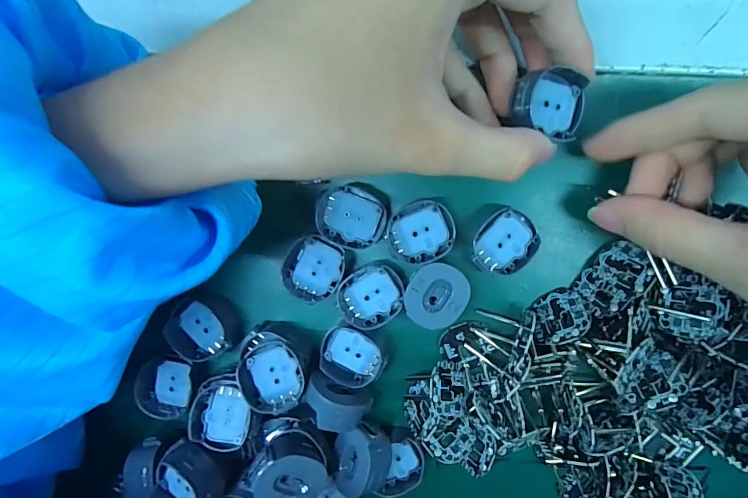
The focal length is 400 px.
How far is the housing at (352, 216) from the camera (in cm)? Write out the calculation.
Endpoints: (314, 216), (389, 216)
Physical span ≈ 3.1 cm
Span in pixels = 389 - 314 = 75 px
Depth = focal length * physical span / span in pixels = 400 * 3.1 / 75 = 16.5 cm
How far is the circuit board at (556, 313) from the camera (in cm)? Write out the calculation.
Endpoints: (528, 309), (589, 309)
Physical span ≈ 2.6 cm
Span in pixels = 589 - 528 = 61 px
Depth = focal length * physical span / span in pixels = 400 * 2.6 / 61 = 17.0 cm
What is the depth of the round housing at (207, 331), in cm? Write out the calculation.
Endpoints: (163, 328), (242, 328)
Physical span ≈ 3.5 cm
Span in pixels = 242 - 163 = 79 px
Depth = focal length * physical span / span in pixels = 400 * 3.5 / 79 = 17.7 cm
